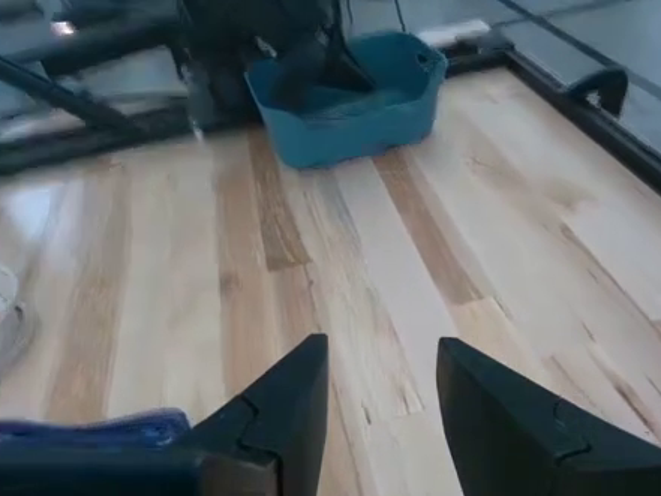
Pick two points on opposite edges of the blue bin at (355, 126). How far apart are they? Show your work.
True size ≈ 19.0 cm
Edge pixels: (264, 120), (443, 77)
Size in the image = sqrt((443 - 264)^2 + (120 - 77)^2) = 184 px
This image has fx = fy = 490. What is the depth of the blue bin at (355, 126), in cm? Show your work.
Distance from the camera = focal length * true size / size in the image = 490 * 19.0 / 184 = 50.6 cm
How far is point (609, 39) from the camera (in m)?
2.846
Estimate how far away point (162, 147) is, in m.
0.610
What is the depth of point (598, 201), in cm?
43.6
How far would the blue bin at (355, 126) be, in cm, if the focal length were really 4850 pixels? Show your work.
Distance from the camera = focal length * true size / size in the image = 4850 * 19.0 / 184 = 500.8 cm
